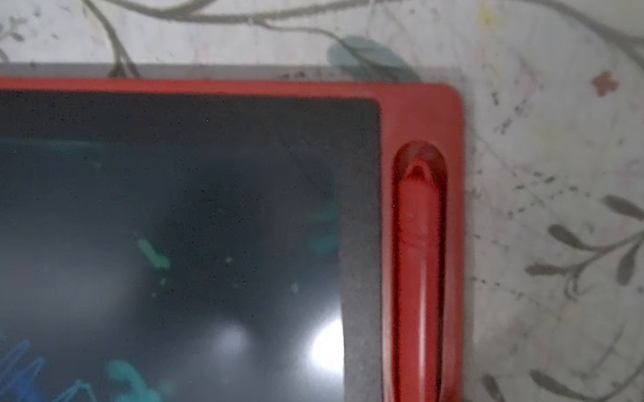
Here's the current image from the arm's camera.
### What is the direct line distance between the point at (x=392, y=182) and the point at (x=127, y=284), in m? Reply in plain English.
The 3D distance between the point at (x=392, y=182) and the point at (x=127, y=284) comes to 0.066m.

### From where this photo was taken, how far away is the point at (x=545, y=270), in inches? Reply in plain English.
The point at (x=545, y=270) is at a depth of 3.2in.

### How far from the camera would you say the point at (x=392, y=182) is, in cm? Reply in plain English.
In this image, the depth of the point at (x=392, y=182) is roughly 8.7cm.

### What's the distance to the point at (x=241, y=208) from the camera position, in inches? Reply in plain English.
The estimated depth of the point at (x=241, y=208) from the camera is 4.0in.

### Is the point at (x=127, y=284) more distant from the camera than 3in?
yes

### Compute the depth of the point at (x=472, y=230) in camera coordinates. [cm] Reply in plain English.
Measured from the camera, the point at (x=472, y=230) is 8.7cm away.

